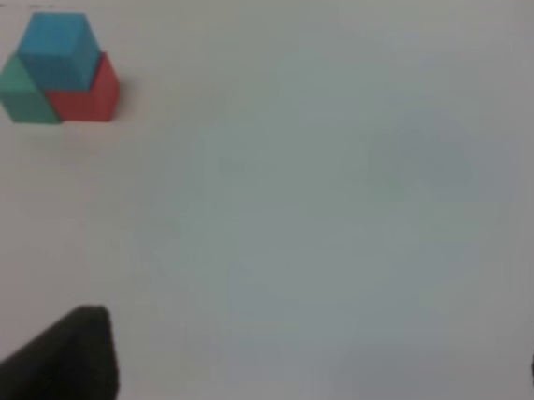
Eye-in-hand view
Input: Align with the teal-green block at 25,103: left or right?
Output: Left.
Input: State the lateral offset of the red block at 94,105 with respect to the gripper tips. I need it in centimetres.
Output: 15.5 centimetres to the left.
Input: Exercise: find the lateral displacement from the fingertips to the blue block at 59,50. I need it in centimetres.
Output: 16.8 centimetres to the left.
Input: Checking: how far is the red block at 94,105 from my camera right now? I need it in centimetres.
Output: 45.3 centimetres.
